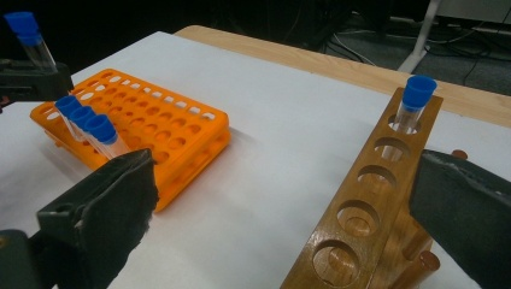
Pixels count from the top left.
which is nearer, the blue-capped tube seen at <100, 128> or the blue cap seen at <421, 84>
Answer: The blue cap is closer.
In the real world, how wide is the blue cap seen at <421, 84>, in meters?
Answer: Looks like 0.016m.
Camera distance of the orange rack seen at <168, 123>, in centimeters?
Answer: About 28.5cm from the camera.
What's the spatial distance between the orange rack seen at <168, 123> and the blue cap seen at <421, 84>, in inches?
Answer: About 9.2in, straight-line.
